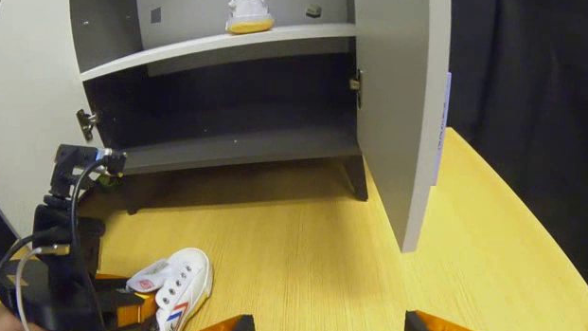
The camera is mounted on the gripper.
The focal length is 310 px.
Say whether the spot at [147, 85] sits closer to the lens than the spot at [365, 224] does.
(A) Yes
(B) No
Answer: (B)
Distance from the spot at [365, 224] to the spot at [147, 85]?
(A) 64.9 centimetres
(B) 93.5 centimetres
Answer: (A)
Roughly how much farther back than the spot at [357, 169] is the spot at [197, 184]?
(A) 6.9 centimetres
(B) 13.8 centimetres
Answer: (B)
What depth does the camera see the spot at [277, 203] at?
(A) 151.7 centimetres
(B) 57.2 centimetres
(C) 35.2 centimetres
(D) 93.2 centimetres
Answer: (B)
